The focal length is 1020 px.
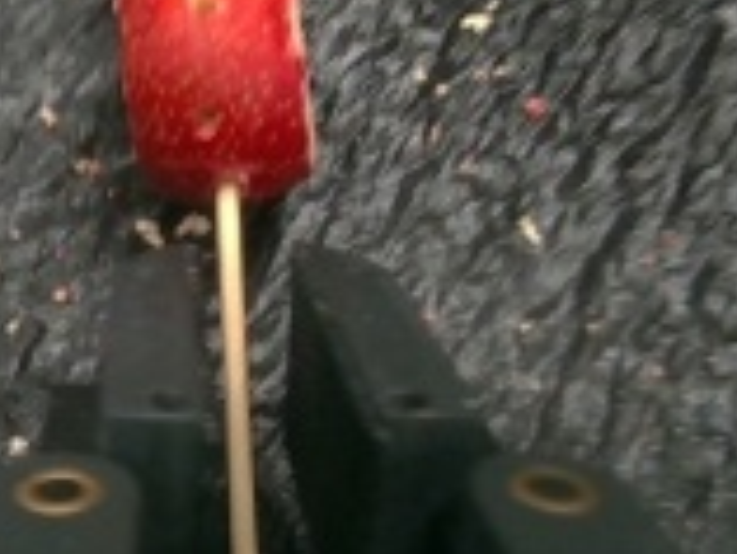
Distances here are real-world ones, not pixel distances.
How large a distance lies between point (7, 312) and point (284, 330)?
0.110 feet

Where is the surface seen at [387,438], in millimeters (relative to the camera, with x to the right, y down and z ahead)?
(1, 12, 76)

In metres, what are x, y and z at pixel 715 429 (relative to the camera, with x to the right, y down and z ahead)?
(0.040, 0.018, 0.135)

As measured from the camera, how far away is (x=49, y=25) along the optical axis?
13.2 cm

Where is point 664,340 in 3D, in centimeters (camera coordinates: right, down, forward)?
(3.6, 0.8, 14.0)

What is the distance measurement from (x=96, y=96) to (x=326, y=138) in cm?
3.1

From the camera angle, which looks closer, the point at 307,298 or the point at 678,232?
the point at 307,298

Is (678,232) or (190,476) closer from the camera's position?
(190,476)

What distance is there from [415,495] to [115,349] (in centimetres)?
2.6

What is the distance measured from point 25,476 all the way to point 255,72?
47mm

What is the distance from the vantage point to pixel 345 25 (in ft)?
0.479

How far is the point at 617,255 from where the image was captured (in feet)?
0.469

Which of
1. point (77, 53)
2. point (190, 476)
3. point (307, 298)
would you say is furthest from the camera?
point (77, 53)

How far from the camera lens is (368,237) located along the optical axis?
0.443 ft

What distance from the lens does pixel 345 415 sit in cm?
8.2

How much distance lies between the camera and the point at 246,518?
3.61 inches

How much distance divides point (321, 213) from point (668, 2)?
2.49 inches

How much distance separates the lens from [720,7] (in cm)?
16.1

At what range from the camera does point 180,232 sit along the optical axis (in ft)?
0.418

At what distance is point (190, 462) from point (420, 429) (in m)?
0.017

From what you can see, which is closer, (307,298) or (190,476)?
(190,476)

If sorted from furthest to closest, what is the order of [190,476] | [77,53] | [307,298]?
[77,53] > [307,298] > [190,476]

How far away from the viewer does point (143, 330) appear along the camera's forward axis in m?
0.085
